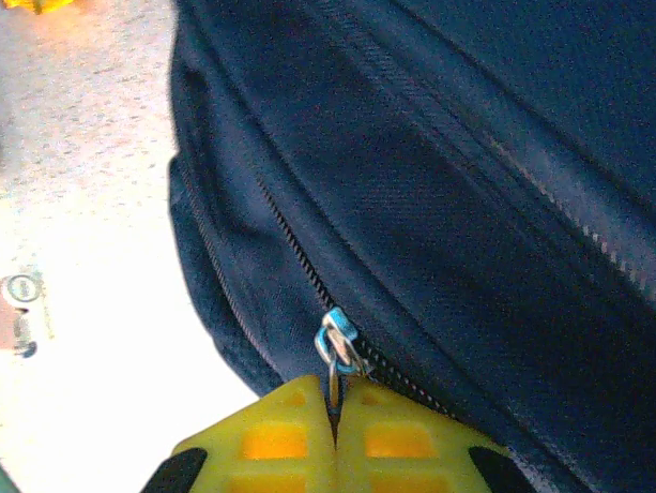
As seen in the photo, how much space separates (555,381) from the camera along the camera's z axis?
7.5 cm

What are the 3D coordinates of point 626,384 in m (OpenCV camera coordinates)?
(0.052, 0.024, 0.072)

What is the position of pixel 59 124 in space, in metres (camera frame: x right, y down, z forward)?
(-0.210, -0.095, 0.325)

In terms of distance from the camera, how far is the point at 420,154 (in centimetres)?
9.4

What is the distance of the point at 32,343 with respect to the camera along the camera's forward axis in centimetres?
29.7

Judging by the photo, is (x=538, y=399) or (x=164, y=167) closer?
(x=538, y=399)

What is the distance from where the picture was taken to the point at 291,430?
0.071m

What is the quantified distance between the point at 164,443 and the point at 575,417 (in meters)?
0.243

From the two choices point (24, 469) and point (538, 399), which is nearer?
point (538, 399)

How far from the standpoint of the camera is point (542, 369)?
0.248 ft

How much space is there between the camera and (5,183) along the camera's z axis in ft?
1.140

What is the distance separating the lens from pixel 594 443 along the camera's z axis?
71 millimetres

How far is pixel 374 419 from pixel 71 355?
0.961ft

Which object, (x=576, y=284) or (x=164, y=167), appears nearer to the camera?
(x=576, y=284)

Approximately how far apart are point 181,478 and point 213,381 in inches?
7.68

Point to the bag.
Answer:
(468,146)

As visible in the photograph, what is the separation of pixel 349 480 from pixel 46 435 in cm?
32.7

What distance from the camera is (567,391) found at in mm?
74
